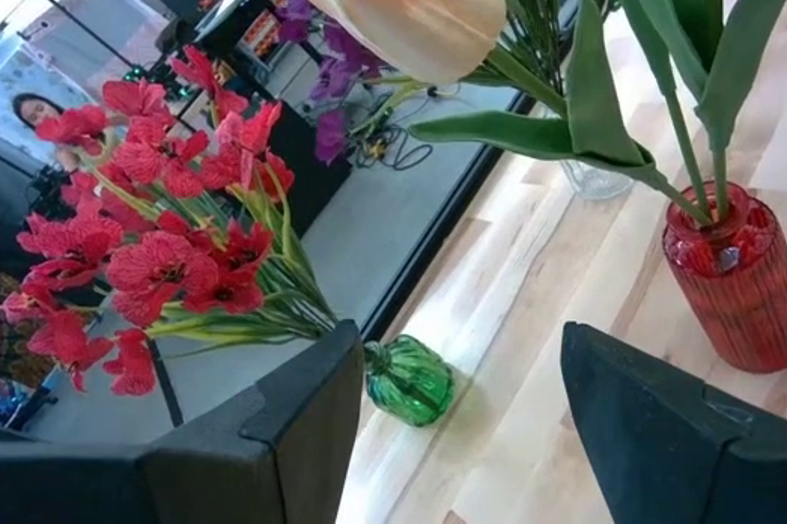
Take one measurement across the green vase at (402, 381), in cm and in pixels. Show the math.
Real span ≈ 6.5 cm
Edge pixels: (383, 411), (425, 347)
Apparent span = √((425 - 383)² + (411 - 347)²) = 77 px
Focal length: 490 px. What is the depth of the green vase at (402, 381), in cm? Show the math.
Distance from the camera = focal length · real span / apparent span = 490 · 6.5 / 77 = 41.4 cm
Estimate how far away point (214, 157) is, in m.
0.195
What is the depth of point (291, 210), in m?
2.751
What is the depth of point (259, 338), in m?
0.267
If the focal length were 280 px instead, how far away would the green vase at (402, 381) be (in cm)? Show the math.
Distance from the camera = focal length · real span / apparent span = 280 · 6.5 / 77 = 23.6 cm
